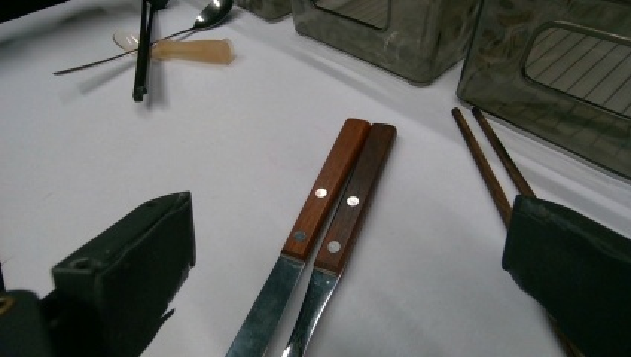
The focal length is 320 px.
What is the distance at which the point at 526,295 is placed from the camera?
0.132 meters

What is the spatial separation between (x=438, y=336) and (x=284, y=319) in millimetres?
62

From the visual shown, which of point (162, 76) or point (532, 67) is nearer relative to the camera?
point (532, 67)

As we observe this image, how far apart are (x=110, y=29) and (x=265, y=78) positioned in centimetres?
24.3

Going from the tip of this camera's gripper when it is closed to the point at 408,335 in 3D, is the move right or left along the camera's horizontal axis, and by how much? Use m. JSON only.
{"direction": "right", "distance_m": 0.028}

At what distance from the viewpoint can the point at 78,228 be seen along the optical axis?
18.6 cm

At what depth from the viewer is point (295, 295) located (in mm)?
143

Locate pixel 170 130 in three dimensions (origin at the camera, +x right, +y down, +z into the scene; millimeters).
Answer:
(-105, -35, 234)

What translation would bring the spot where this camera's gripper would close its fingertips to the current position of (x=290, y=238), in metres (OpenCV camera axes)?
(-0.020, 0.022, 0.040)

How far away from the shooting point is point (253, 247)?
16.2cm

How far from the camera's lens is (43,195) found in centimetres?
20.7

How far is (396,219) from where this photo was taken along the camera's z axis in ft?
0.535

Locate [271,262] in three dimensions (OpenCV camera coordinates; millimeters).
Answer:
(-21, 40, 156)

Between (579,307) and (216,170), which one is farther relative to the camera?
(216,170)

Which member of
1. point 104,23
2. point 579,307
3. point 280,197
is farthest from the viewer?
point 104,23

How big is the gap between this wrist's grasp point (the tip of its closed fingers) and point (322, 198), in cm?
5.4

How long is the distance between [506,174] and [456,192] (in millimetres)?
31

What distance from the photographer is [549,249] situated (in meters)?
0.072

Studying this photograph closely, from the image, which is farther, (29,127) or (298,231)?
(29,127)

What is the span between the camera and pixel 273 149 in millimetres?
207

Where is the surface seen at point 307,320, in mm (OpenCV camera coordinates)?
(-3, 59, 133)

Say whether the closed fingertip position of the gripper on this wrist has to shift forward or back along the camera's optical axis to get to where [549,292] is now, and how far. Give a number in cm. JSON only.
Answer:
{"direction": "back", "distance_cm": 3.9}

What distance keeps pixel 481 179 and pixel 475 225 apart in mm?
30

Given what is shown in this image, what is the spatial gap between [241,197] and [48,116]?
20.8 cm

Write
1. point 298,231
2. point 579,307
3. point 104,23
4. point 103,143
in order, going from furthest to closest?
point 104,23 > point 103,143 > point 298,231 > point 579,307

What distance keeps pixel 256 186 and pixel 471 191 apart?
0.117m

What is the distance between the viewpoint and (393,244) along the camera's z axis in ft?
0.507
